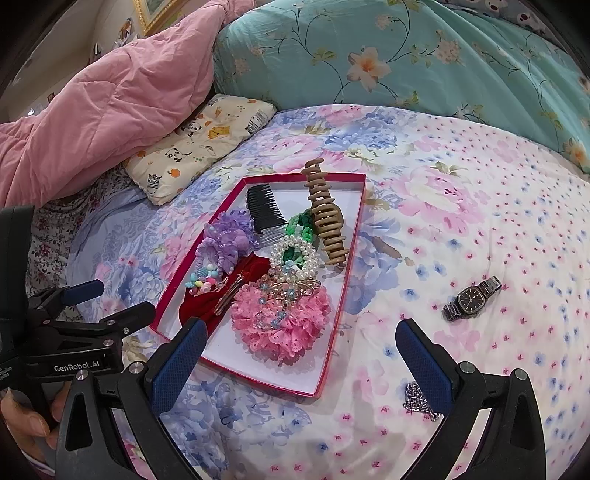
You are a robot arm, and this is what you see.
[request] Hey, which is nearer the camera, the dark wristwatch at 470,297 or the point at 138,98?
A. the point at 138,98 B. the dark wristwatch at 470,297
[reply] B. the dark wristwatch at 470,297
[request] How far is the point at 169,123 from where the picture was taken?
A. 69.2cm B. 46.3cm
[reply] B. 46.3cm
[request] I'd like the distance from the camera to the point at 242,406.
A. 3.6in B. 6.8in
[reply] B. 6.8in
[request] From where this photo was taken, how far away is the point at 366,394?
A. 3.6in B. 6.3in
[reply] B. 6.3in
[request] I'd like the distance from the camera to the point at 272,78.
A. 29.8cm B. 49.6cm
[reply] B. 49.6cm
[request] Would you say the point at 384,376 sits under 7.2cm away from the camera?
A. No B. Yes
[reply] A. No
